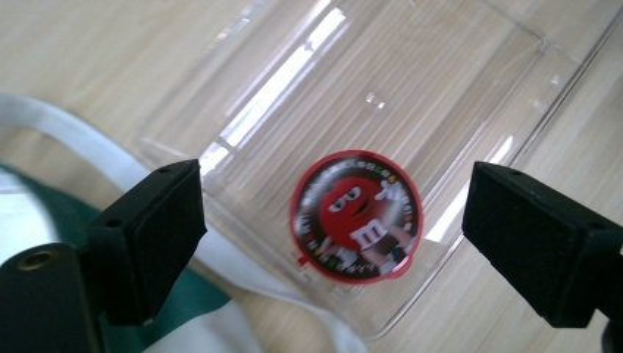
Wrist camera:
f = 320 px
### Give me the width of the round red candy tin, please. Measure in millimetres.
about 64 millimeters

### How far from the camera would you say the round red candy tin is in millimetres?
about 155 millimeters

